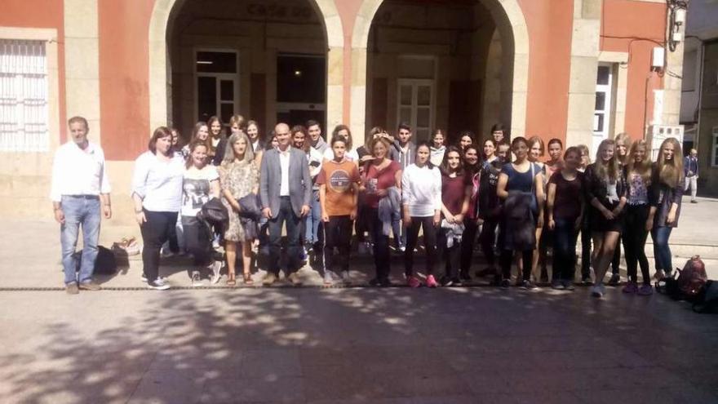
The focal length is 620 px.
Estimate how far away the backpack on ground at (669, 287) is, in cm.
707.8
